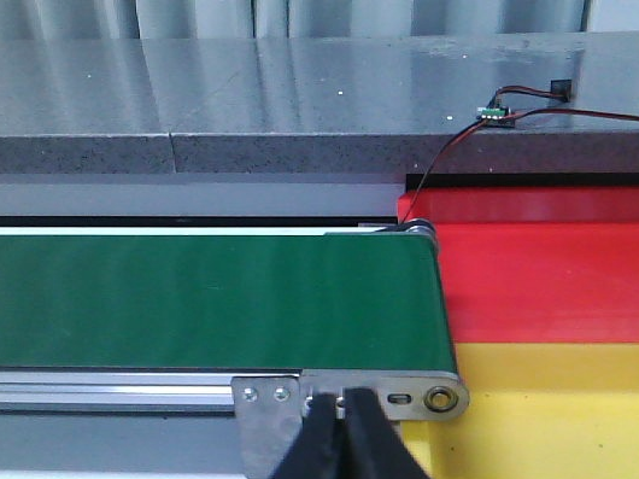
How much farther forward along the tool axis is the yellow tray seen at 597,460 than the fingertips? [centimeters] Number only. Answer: 15.9
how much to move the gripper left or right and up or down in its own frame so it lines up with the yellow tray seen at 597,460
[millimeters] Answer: right: 134; down: 130
